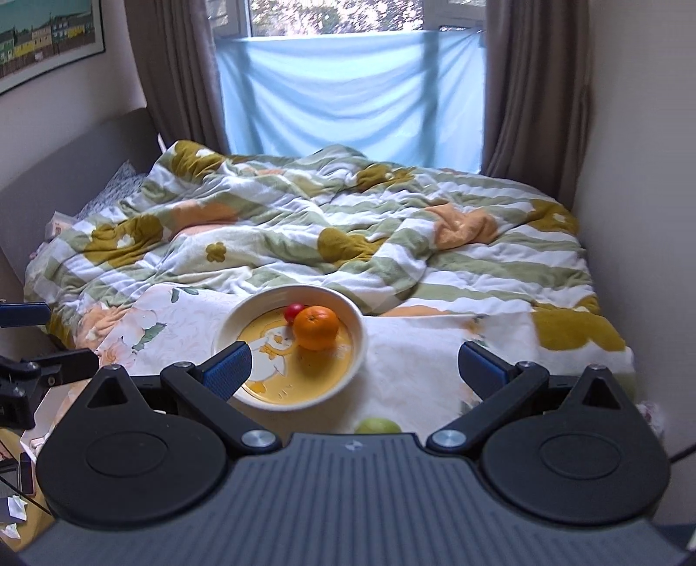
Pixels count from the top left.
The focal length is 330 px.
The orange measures 0.055 meters across.
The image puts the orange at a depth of 0.383 meters.
